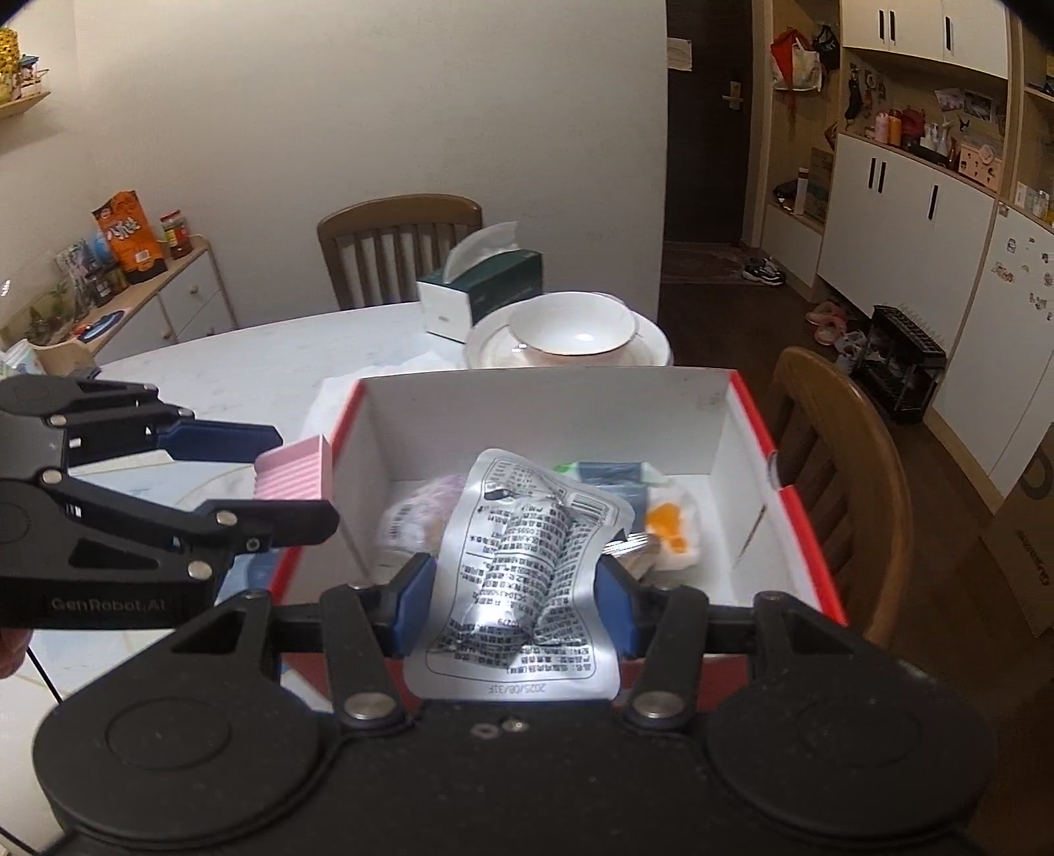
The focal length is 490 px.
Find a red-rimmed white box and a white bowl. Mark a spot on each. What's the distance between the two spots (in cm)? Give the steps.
Red-rimmed white box: at (404, 432), depth ≈ 37.9 cm
White bowl: at (561, 322), depth ≈ 46.2 cm
Gap in the image plane ≈ 17.1 cm
Depth gap = 46.2 − 37.9 = 8.3 cm
Straight-line distance = √(gap in the image plane² + depth gap²) = √(17.1² + 8.3²) = 19.0 cm
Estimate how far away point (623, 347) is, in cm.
40.0
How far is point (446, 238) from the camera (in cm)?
117.1
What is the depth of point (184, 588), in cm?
10.2
